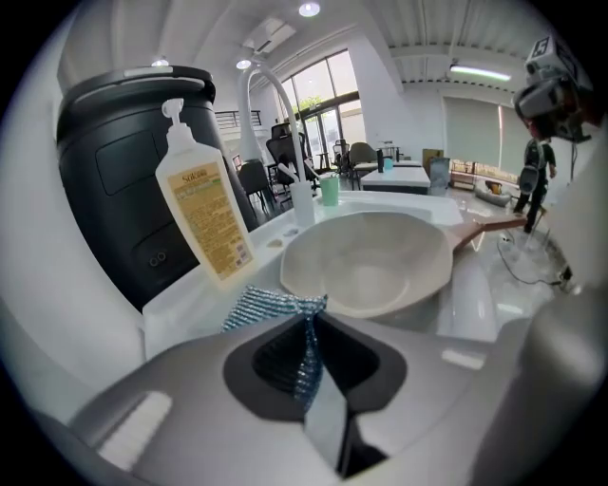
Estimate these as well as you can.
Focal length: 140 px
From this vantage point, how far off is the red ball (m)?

I can't answer that: there isn't a red ball in the photo.

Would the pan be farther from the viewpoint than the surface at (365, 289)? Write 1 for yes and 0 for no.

1

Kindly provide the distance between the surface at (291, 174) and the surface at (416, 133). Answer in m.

~4.83 m.

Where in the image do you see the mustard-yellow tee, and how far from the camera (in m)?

I'd need a view that shows the mustard-yellow tee, and this one doesn't.

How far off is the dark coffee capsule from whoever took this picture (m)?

I don't see a dark coffee capsule.

